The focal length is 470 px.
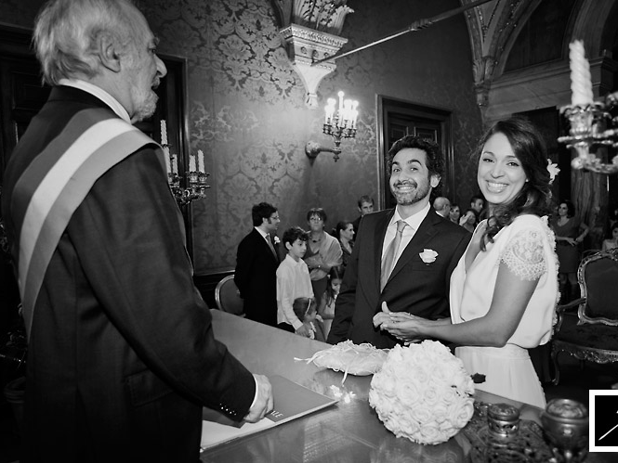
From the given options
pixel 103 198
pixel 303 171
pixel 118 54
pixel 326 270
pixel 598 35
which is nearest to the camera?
pixel 103 198

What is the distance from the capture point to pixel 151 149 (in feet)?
3.77

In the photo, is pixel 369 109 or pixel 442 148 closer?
pixel 369 109

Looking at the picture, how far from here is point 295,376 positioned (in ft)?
5.62

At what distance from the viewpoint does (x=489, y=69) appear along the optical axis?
9.53 meters

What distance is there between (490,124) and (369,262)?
8.34 meters

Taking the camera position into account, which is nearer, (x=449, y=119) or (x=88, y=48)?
(x=88, y=48)

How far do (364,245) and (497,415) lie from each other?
5.29ft

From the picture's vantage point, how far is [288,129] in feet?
21.0

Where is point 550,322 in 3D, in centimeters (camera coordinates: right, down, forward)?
(94, 35, 183)

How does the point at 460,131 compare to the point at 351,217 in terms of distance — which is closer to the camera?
the point at 351,217

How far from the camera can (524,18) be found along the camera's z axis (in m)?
9.28

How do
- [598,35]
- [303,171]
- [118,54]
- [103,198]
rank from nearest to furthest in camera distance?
[103,198]
[118,54]
[303,171]
[598,35]

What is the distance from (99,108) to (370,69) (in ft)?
22.3

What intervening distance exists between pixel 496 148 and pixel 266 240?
326 cm

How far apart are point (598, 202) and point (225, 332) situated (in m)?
8.75

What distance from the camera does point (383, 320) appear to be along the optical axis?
205 centimetres

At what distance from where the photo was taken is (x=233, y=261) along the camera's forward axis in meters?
5.89

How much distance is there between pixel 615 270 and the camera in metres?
4.45

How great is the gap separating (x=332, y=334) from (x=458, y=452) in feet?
4.87

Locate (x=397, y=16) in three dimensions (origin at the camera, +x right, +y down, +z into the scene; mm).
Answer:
(1454, -3547, 7791)

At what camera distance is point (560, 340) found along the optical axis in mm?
4322

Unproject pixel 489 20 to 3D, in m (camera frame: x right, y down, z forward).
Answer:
(3.54, -4.14, 9.26)
